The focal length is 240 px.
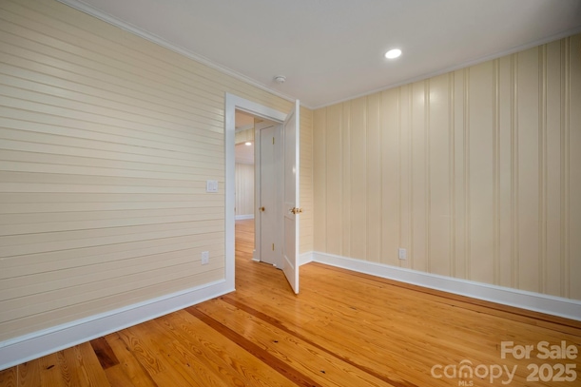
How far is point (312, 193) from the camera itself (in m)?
3.99

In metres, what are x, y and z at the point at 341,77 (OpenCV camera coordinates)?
(0.63, -1.41, 2.91)

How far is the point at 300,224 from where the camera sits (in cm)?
382

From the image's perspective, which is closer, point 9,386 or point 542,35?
point 9,386

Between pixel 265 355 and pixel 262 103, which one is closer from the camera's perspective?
pixel 265 355

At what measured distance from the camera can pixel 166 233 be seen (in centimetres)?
226

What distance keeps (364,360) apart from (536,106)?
107 inches

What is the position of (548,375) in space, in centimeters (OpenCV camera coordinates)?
(158, 112, 143)

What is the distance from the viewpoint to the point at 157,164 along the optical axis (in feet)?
7.24

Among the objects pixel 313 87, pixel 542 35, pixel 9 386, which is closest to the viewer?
pixel 9 386

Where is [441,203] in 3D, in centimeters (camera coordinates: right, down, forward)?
(174, 12, 272)

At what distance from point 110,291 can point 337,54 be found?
2.96m

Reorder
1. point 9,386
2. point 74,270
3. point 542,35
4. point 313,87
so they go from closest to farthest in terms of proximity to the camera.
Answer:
1. point 9,386
2. point 74,270
3. point 542,35
4. point 313,87

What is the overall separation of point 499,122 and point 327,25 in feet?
6.42

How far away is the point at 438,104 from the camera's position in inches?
108

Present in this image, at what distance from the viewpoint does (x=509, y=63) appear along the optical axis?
2.33 metres

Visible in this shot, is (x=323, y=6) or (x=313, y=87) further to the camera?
(x=313, y=87)

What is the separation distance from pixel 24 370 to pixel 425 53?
13.2 feet

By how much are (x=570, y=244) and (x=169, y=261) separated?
3.61 m

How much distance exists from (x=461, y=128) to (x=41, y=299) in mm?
3959

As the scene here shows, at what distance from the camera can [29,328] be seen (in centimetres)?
162

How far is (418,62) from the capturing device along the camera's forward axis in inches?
100

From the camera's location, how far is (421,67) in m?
2.63
